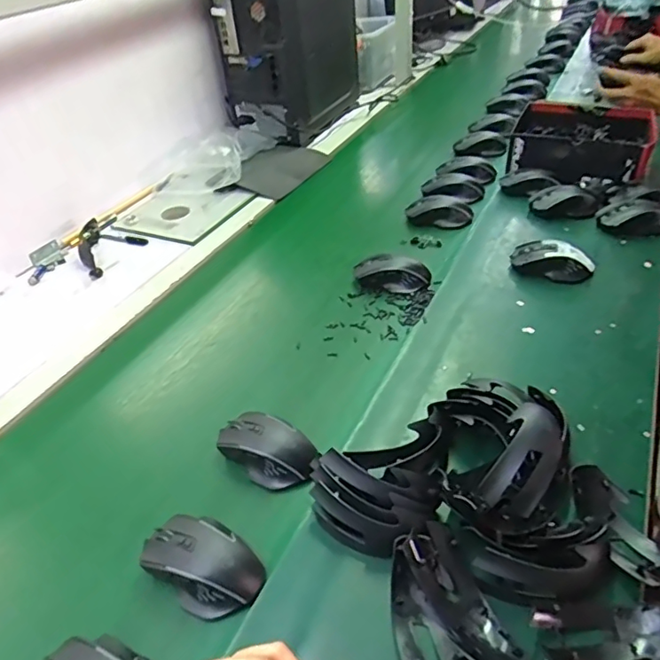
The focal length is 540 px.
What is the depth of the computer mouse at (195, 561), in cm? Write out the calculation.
Endpoints: (165, 522), (249, 606)
Real size ≈ 10.9 cm
Apparent size = √((249 - 165)² + (606 - 522)²) = 119 px
Distance from the camera = focal length × real size / apparent size = 540 × 10.9 / 119 = 49.5 cm
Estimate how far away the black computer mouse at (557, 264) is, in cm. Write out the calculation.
Endpoints: (513, 251), (595, 270)
Real size ≈ 12.7 cm
Apparent size = √((595 - 513)² + (270 - 251)²) = 84 px
Distance from the camera = focal length × real size / apparent size = 540 × 12.7 / 84 = 81.6 cm
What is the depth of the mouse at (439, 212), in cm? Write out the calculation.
Endpoints: (405, 209), (473, 217)
Real size ≈ 12.3 cm
Apparent size = √((473 - 405)² + (217 - 209)²) = 68 px
Distance from the camera = focal length × real size / apparent size = 540 × 12.3 / 68 = 97.7 cm
